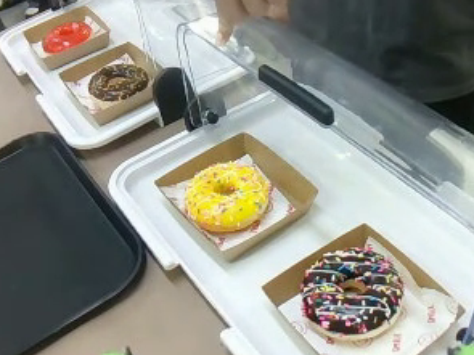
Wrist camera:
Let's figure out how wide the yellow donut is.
3.5 inches.
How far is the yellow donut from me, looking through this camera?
24.2 inches.
